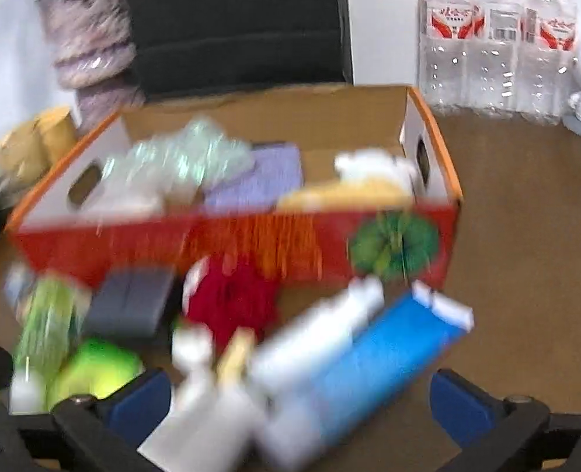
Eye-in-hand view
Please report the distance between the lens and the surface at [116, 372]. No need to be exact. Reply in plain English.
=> I'd say 23 cm.
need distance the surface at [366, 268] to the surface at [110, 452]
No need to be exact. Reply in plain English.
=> Just about 23 cm.
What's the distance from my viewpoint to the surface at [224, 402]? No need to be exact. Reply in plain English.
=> The camera is 20 cm from the surface at [224, 402].
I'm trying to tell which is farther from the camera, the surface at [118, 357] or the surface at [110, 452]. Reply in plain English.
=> It would be the surface at [118, 357].
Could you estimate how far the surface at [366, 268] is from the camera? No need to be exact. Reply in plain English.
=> That's 28 cm.
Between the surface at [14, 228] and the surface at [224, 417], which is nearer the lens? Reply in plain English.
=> It looks like the surface at [224, 417] is nearer.
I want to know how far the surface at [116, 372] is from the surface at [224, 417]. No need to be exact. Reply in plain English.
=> They're about 8 cm apart.
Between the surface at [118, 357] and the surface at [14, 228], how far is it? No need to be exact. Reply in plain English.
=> 14 cm or so.
